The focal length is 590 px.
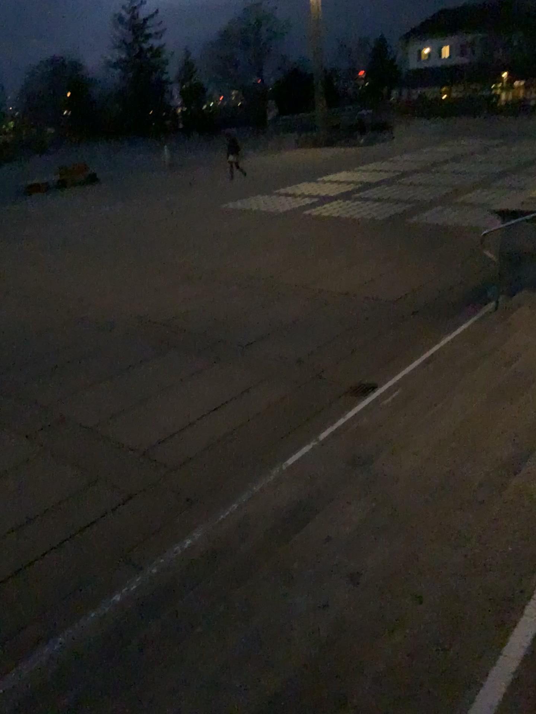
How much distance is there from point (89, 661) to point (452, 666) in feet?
5.61

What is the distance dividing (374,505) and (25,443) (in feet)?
10.5

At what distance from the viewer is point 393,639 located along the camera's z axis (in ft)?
6.38

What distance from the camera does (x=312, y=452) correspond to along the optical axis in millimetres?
4258

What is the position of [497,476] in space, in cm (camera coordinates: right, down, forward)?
(105, 59, 272)

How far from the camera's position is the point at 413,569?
7.58 feet

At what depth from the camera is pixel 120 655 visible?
2.62 m

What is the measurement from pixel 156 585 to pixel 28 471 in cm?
196

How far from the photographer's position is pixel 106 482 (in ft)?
14.7

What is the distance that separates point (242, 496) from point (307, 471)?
474 mm

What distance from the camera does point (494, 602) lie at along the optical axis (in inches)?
76.5

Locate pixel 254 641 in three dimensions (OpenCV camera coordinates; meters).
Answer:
(-0.05, 1.13, 2.30)

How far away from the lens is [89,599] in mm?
3334

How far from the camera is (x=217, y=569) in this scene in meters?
3.09

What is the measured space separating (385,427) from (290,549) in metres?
1.47

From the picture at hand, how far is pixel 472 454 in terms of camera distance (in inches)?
122

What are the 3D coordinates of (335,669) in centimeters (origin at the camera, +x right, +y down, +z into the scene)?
(22, 105, 195)
